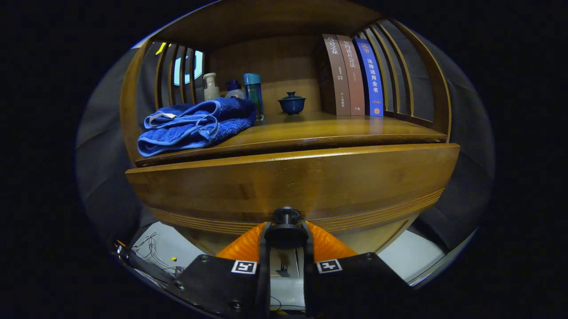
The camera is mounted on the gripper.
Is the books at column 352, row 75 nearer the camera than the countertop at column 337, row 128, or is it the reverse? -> The countertop
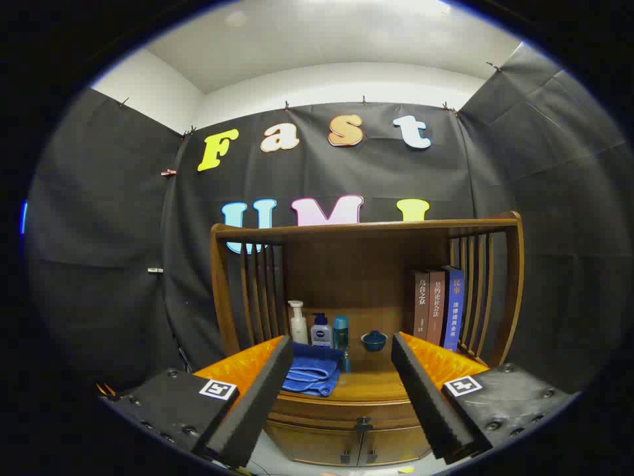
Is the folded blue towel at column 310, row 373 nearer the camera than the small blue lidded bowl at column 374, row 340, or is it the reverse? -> The folded blue towel
